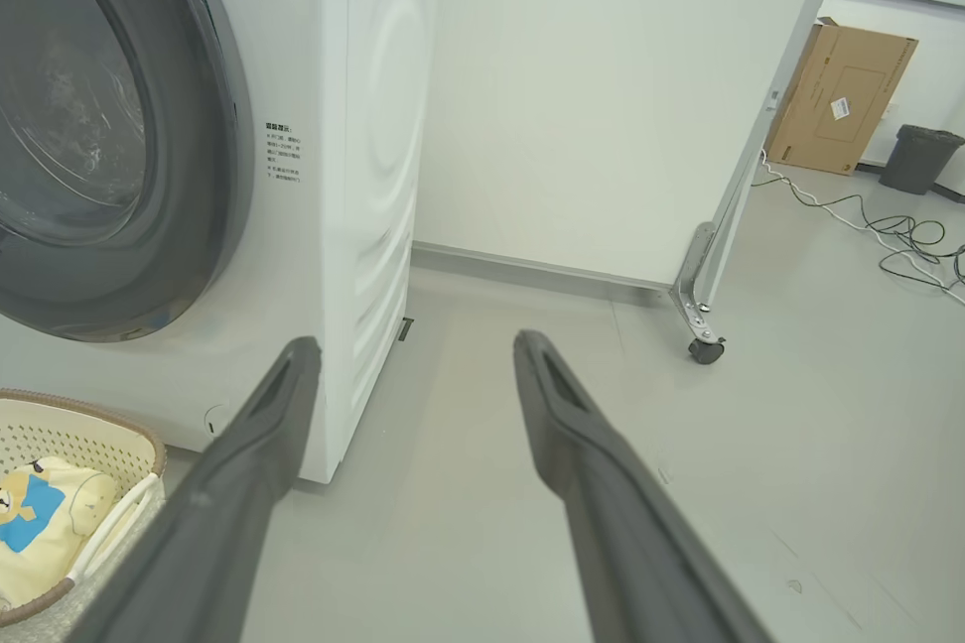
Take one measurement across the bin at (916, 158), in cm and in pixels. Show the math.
True span ≈ 23.9 cm
Endpoints: (894, 149), (943, 169)
Span in pixels = √((943 - 894)² + (169 - 149)²) = 53 px
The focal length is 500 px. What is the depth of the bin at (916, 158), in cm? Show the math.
Distance from the camera = focal length × true span / span in pixels = 500 × 23.9 / 53 = 225.5 cm
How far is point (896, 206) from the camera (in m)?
2.098
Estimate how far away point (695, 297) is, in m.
1.110
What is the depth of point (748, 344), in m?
1.054
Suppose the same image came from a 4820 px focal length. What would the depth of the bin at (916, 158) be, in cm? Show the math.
Distance from the camera = focal length × true span / span in pixels = 4820 × 23.9 / 53 = 2173.5 cm
